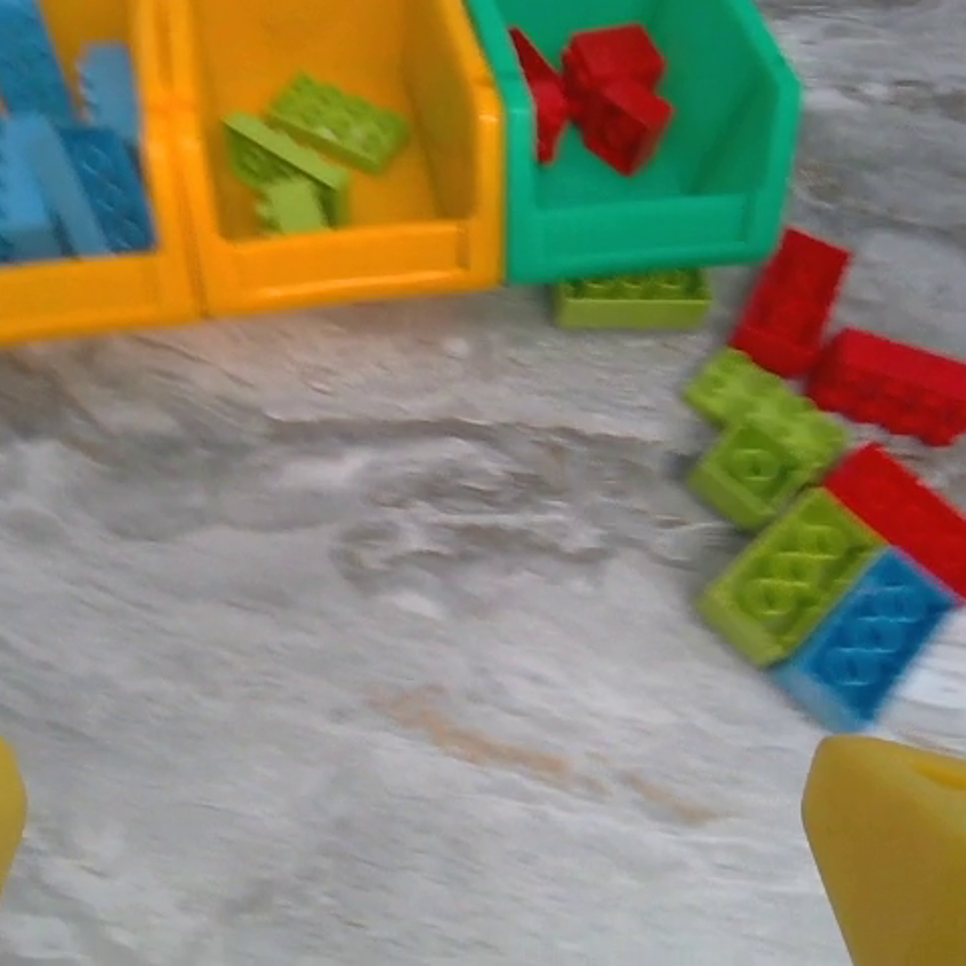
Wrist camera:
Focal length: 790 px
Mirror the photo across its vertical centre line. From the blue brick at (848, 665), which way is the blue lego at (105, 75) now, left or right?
right
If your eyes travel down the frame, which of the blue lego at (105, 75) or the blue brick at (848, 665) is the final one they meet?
the blue brick
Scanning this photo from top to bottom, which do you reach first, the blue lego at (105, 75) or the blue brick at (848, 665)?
the blue lego
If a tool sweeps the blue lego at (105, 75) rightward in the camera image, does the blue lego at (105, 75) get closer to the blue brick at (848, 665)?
yes
